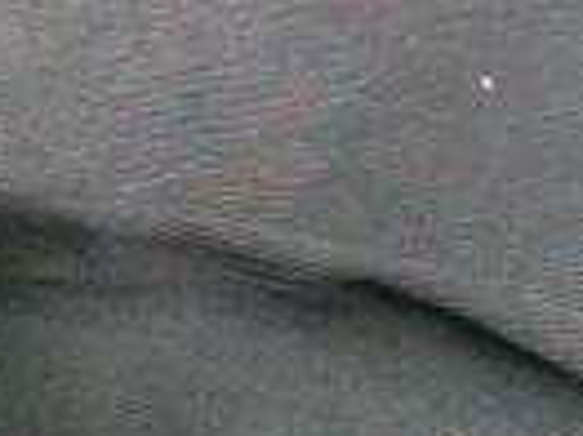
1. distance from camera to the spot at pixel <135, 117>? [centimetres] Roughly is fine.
The depth is 10 cm.
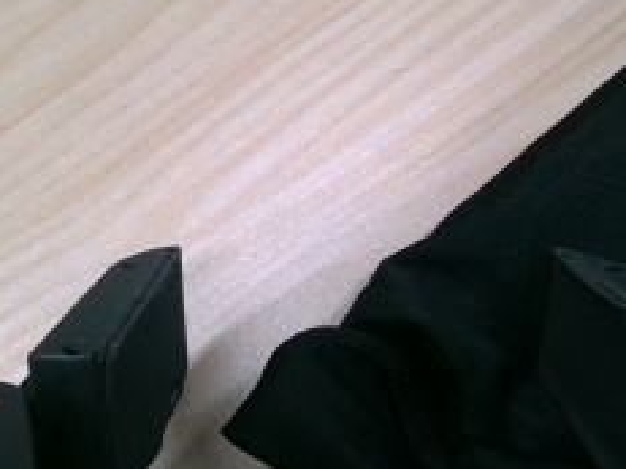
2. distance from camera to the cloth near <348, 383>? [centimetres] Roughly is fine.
The depth is 9 cm.
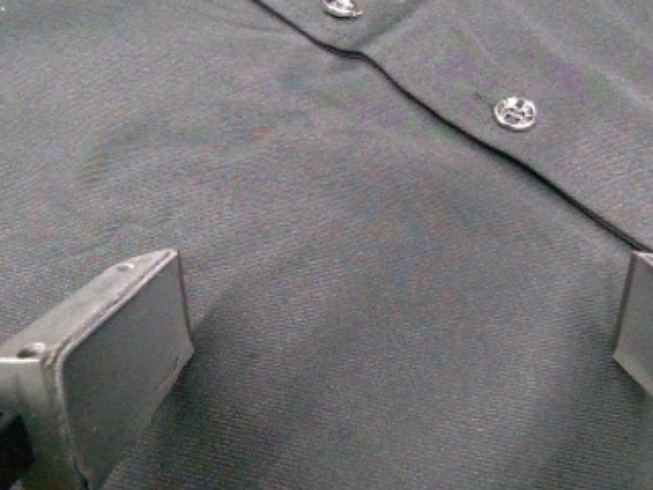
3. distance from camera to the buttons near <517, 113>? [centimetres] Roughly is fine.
The depth is 12 cm.
